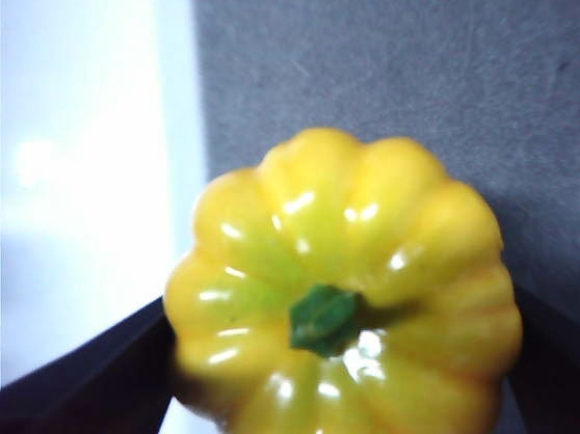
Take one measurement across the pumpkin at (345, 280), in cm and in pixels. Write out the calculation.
Actual size ≈ 7.0 cm
Edges: (168, 280), (510, 280)
Size in the image = 510 - 168 = 342 px
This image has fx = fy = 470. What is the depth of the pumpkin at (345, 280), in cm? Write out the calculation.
Depth = focal length × actual size / size in the image = 470 × 7.0 / 342 = 9.6 cm
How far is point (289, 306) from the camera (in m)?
0.092
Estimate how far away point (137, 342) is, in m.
0.093
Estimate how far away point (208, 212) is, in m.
0.098
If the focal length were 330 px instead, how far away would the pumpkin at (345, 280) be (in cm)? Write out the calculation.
Depth = focal length × actual size / size in the image = 330 × 7.0 / 342 = 6.8 cm
